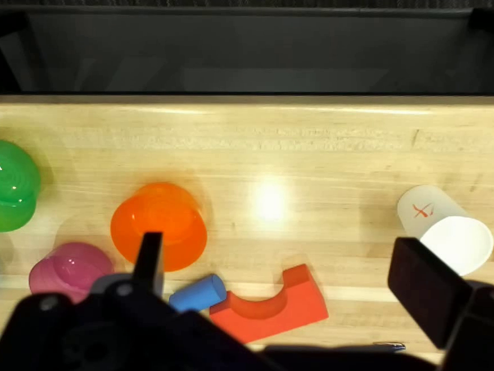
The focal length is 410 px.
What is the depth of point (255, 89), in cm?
141.6
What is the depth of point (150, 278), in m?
0.124
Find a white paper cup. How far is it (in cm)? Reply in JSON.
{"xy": [425, 209], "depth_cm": 45.3}
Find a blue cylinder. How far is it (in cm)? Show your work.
Location: (197, 293)
Edge pixels: (191, 283), (204, 309)
Apparent size = √((204 − 191)² + (309 − 283)²) = 29 px
Real size ≈ 4.0 cm
Depth = focal length × real size ÷ apparent size = 410 × 4.0 ÷ 29 = 56.6 cm
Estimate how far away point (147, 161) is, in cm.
50.3
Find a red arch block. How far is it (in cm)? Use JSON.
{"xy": [301, 308], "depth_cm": 56.2}
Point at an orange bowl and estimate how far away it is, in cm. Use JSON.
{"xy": [162, 209], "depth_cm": 53.4}
